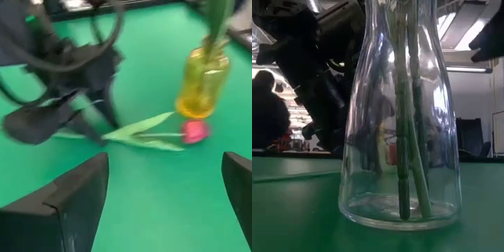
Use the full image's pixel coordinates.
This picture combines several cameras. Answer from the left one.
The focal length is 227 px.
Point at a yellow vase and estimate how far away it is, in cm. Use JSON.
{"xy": [201, 84], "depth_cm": 33.0}
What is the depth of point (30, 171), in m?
0.31
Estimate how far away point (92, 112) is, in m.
0.38
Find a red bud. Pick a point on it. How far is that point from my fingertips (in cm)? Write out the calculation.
Where the fingertips would meet: pixel (165, 164), depth: about 10.9 cm
Red bud: pixel (194, 131), depth: about 33.2 cm
Ahead = object depth - fingertip depth = 33.2 - 10.9 = 22.3 cm
Right of the fingertips: about 6.5 cm
Down from the fingertips: about -1.1 cm
Distance = sqrt(ahead^2 + right^2 + down^2) = sqrt(22.3^2 + 6.5^2 + (-1.1)^2) = 23.3 cm
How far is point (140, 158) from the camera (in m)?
0.33
